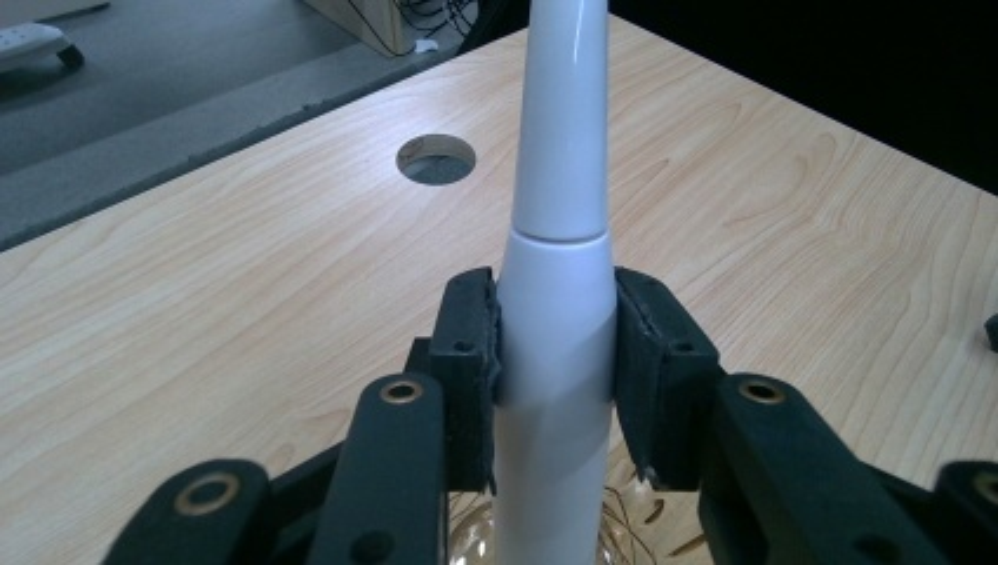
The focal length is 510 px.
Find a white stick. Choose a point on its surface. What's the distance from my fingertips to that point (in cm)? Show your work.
Where the fingertips would meet: pixel (543, 316), depth ~ 11.4 cm
White stick: pixel (556, 278), depth ~ 8.8 cm
Ahead = object depth - fingertip depth = 8.8 - 11.4 = -2.6 cm
Right of the fingertips ~ 0.0 cm
Down from the fingertips ~ -0.8 cm
Straight-line distance = sqrt(ahead**2 + right**2 + down**2) = sqrt((-2.6)**2 + 0.0**2 + (-0.8)**2) = 2.7 cm
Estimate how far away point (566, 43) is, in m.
0.080
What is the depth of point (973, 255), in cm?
29.2
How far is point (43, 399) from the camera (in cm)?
21.2
